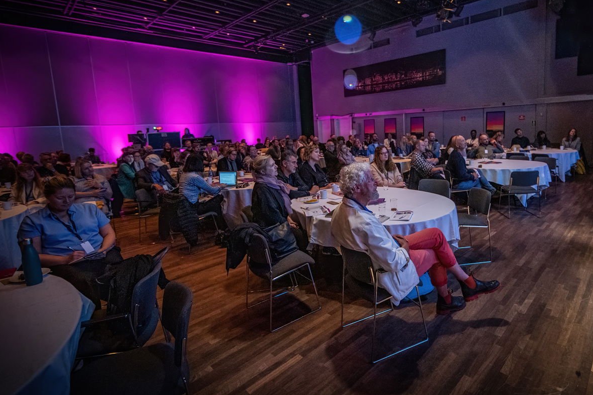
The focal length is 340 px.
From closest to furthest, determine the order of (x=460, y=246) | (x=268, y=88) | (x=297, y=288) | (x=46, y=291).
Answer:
1. (x=46, y=291)
2. (x=297, y=288)
3. (x=460, y=246)
4. (x=268, y=88)

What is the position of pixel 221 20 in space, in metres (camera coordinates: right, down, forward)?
(-2.87, -6.81, 12.96)

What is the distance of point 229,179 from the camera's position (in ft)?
20.9

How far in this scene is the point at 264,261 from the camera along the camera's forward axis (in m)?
2.96

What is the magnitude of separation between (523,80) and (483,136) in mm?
4611

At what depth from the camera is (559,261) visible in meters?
4.07

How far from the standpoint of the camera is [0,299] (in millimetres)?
1945

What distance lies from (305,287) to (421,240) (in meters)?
1.57

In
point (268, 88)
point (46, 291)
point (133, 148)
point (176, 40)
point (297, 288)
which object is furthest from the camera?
point (268, 88)

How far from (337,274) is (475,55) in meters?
12.4

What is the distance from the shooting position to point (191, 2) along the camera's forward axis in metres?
10.8

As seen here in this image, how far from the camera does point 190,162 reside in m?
5.36

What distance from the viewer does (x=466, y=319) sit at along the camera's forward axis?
3021 millimetres

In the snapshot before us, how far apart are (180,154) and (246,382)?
9067mm

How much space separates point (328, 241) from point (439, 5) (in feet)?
32.8

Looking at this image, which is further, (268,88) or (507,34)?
(268,88)

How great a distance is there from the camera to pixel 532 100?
11.6 m

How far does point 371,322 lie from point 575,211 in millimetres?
5456

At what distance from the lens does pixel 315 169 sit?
621 cm

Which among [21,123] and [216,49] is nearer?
[21,123]

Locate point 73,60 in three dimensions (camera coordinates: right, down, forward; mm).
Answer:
(-8330, -5095, 12566)

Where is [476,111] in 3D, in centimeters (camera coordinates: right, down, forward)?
(702, -334, 1307)

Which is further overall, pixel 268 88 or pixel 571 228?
pixel 268 88
